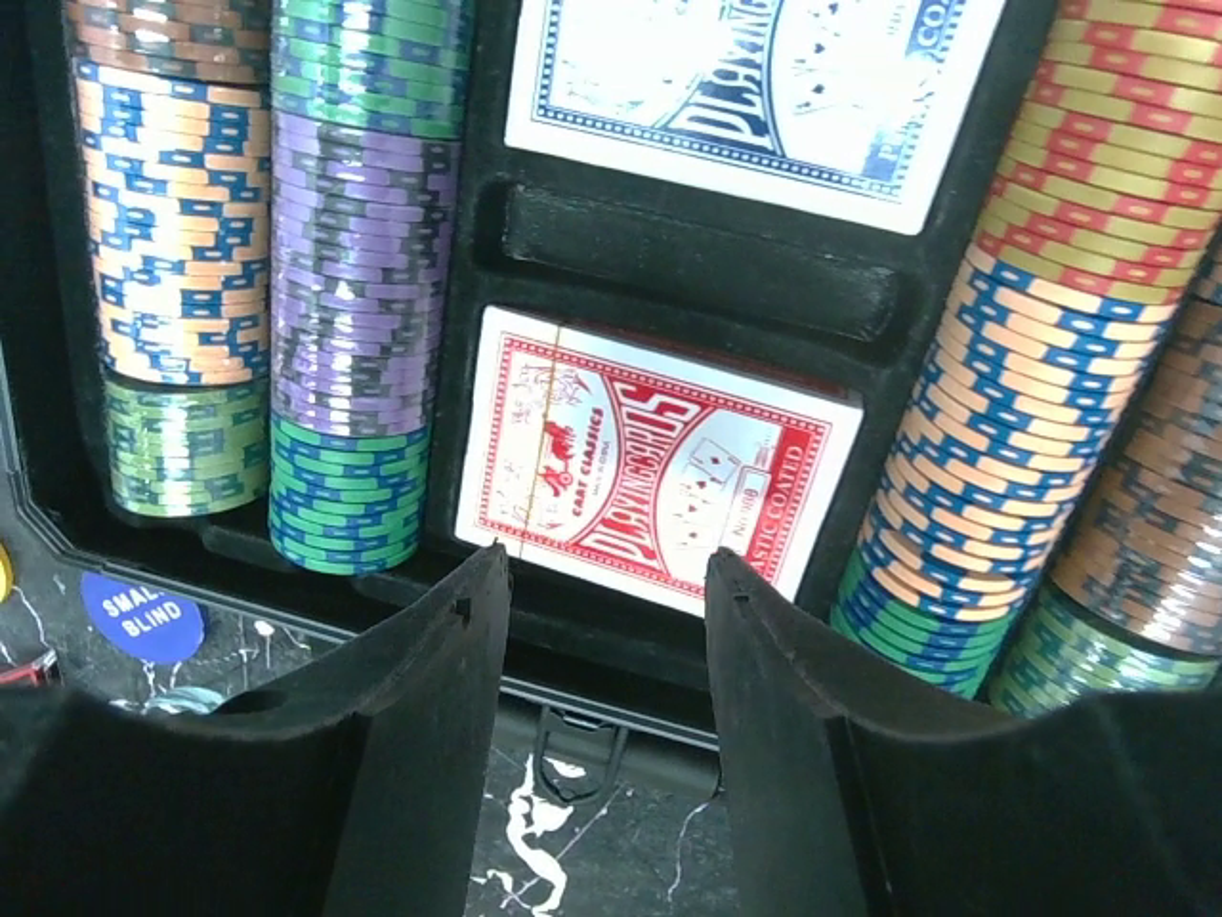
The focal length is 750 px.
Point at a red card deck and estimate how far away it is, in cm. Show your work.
Location: (659, 465)
Endpoints: (469, 428), (822, 520)
Span in pixels = √((822 − 469)² + (520 − 428)²) = 365 px
True span ≈ 9.1 cm
Depth = focal length × true span ÷ span in pixels = 750 × 9.1 ÷ 365 = 18.7 cm
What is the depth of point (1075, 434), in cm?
14.6
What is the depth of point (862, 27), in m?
0.141
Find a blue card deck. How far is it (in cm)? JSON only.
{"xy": [755, 79], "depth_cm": 14.8}
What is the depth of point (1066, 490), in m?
0.153
